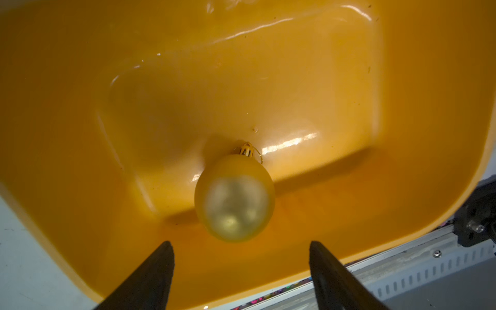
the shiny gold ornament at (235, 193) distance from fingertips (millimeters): 34
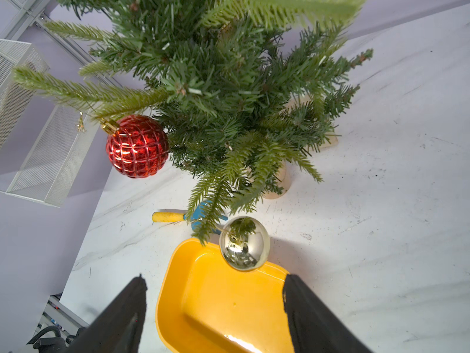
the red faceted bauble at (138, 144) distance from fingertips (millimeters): 128
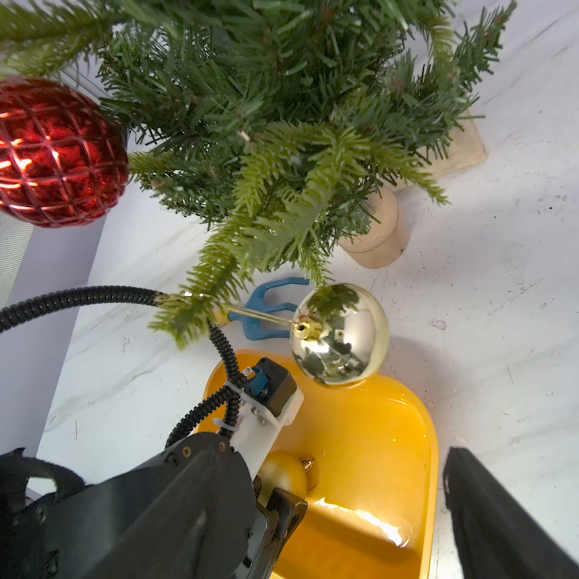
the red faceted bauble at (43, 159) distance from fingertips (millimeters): 156
